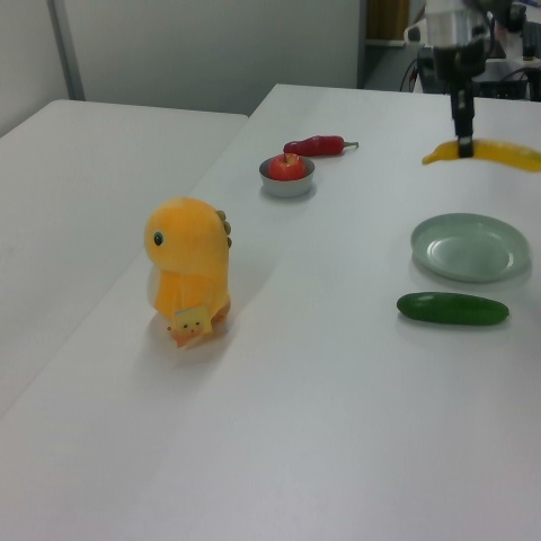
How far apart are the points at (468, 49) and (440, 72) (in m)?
0.054
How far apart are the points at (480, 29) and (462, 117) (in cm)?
12.8
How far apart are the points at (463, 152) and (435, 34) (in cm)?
19.4
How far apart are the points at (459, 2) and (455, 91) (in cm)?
12.9
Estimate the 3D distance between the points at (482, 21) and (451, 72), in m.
0.082
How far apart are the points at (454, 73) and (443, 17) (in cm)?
8.6
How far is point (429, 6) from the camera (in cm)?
101.8
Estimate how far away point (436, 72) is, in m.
1.072
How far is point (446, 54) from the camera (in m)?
1.037
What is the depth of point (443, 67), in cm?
105.1
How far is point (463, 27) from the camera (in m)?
1.005
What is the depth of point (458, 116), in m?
1.051
